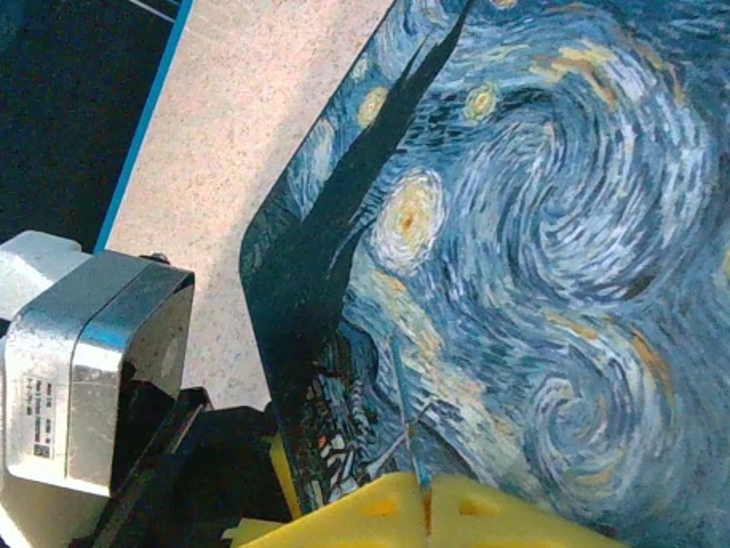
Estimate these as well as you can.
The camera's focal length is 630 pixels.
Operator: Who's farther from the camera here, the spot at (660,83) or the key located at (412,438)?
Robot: the key located at (412,438)
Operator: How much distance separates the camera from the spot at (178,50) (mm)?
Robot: around 613 mm
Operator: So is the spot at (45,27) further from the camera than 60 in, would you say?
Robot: no
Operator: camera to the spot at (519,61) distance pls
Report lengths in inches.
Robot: around 4.7 in
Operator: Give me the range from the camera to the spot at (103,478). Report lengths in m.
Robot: around 0.145 m
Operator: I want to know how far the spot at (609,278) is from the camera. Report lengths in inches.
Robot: around 3.6 in
